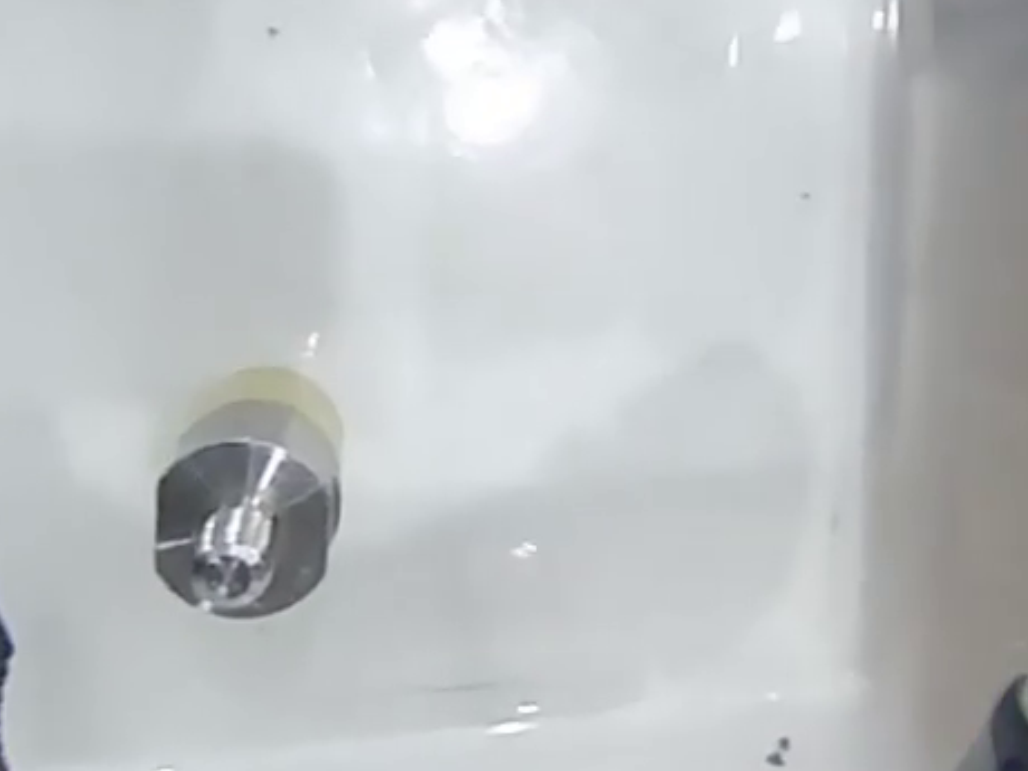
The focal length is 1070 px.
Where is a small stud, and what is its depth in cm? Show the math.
Pixel: (240, 526)
Endpoints: (158, 490), (341, 503)
Span in pixels = √((341 − 158)² + (503 − 490)²) = 183 px
Physical span ≈ 2.3 cm
Depth = focal length × physical span ÷ span in pixels = 1070 × 2.3 ÷ 183 = 13.4 cm
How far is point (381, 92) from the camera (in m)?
0.172
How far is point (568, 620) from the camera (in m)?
0.197
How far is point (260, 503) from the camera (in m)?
0.136
